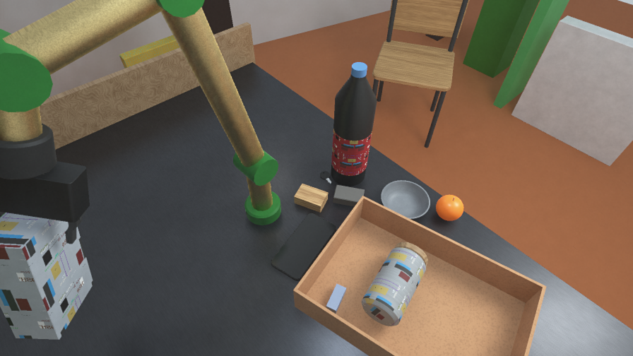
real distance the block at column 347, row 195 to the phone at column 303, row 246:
17 cm.
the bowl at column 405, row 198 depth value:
90 cm.
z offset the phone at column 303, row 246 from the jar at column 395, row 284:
13 cm.
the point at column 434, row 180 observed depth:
219 cm.
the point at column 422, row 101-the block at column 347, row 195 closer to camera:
The block at column 347, row 195.
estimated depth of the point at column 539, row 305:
65 cm.
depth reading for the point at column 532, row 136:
244 cm.
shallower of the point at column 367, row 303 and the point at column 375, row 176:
The point at column 367, row 303.
